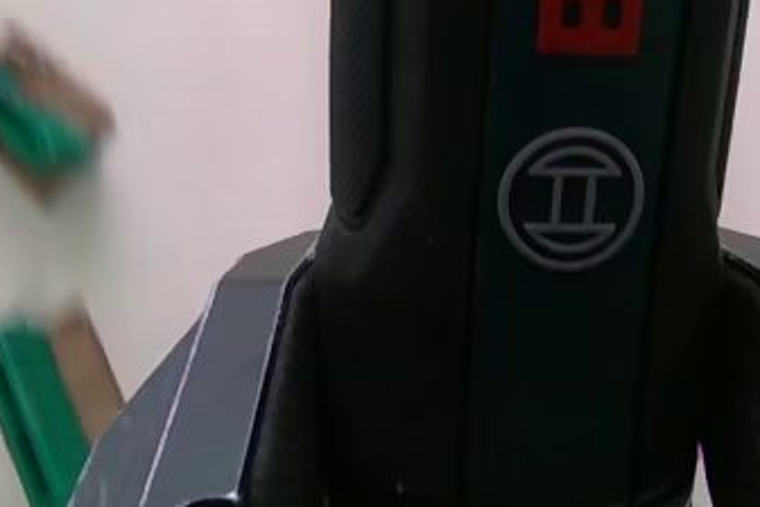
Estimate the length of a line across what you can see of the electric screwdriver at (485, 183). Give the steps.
Physical size ~ 3.2 cm
Edge pixels: (332, 178), (721, 193)
Apparent size = sqrt((721 - 332)**2 + (193 - 178)**2) = 389 px
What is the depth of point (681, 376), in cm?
7.6
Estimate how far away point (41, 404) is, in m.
0.18
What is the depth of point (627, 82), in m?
0.07
